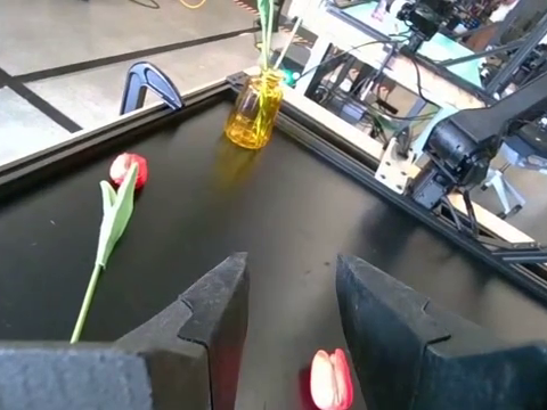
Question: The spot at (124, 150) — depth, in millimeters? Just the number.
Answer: 428

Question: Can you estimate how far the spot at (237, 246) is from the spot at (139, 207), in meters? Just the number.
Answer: 0.109

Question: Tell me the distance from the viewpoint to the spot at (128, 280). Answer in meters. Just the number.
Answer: 0.312

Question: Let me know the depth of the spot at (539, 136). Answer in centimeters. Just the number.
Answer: 248.0

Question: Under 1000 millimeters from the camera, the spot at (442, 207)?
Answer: yes

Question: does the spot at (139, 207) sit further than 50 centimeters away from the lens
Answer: no

